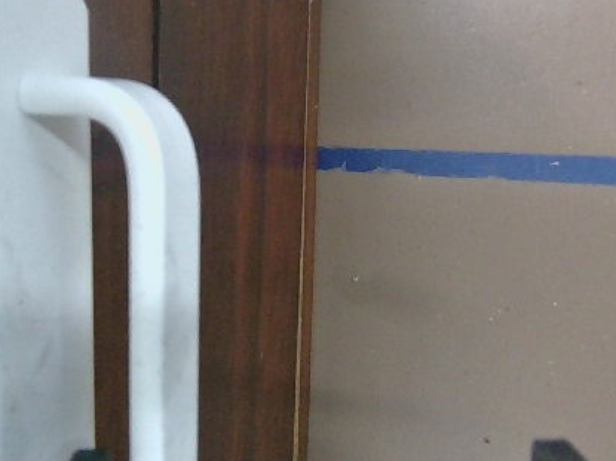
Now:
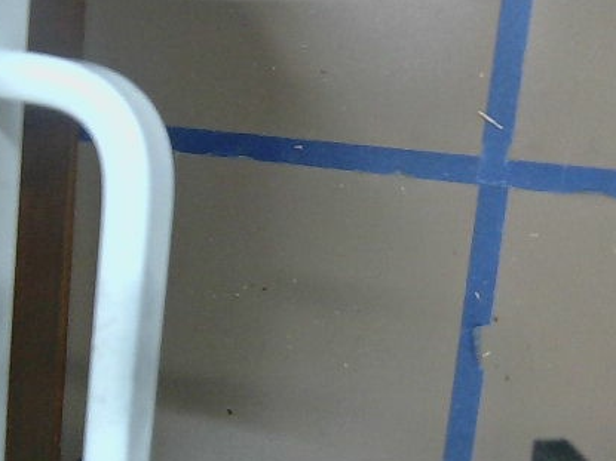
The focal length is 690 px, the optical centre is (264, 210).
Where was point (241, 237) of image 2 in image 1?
[493, 260]
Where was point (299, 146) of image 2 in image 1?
[555, 162]
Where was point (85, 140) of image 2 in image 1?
[323, 169]
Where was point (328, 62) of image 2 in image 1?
[585, 73]
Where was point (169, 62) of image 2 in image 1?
[409, 87]
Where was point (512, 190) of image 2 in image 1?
out of view
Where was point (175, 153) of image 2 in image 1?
[418, 177]
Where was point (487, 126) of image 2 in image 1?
out of view
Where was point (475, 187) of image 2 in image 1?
out of view
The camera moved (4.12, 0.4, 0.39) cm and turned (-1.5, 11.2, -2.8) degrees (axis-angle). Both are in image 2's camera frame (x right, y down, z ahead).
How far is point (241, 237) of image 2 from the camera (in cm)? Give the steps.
Same point in image 1: (493, 260)
Lens distortion: small
With the camera's turn undone = (493, 260) rotated by (1.5, -11.2, 2.8) degrees = (348, 247)
Disparity in x = 348 − 241 = 107 px
Pixels from centre = 348 − 264 = 84 px
Depth = (focal length × move right − pixels from centre × move ahead) ÷ disparity = (690 × 4.12 − 84 × 0.39) ÷ 107 = (2842.8 − 32.76) ÷ 107 = 2810.04 ÷ 107 = 26.3 cm
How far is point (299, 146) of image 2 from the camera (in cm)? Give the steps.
Same point in image 1: (555, 162)
Lens distortion: small
With the camera's turn undone = (555, 162) rotated by (1.5, -11.2, 2.8) degrees = (409, 157)
Disparity in x = 409 − 299 = 110 px
Pixels from centre = 409 − 264 = 145 px
Depth = (focal length × move right − pixels from centre × move ahead) ÷ disparity = (690 × 4.12 − 145 × 0.39) ÷ 110 = (2842.8 − 56.55) ÷ 110 = 2786.25 ÷ 110 = 25.3 cm
